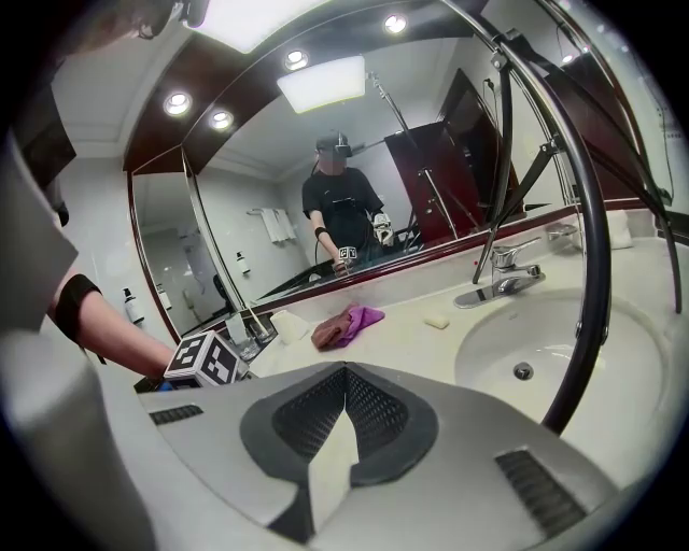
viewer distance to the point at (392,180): 7 ft
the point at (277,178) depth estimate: 6 ft
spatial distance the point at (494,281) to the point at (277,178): 8 ft
